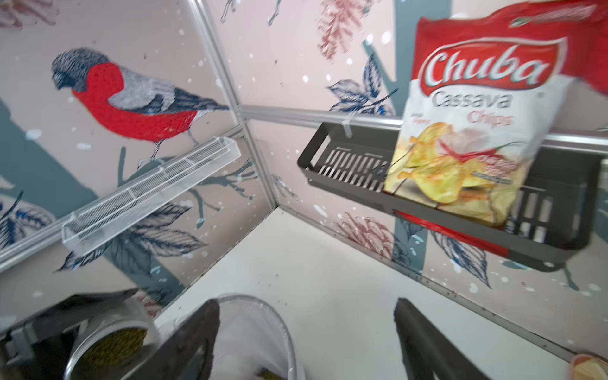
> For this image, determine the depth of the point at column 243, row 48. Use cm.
roughly 60.5 centimeters
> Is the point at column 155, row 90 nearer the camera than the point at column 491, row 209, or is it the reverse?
the point at column 491, row 209
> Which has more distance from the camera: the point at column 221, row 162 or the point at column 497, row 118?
the point at column 221, row 162
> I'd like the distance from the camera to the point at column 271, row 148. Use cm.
roughly 79.7 centimeters
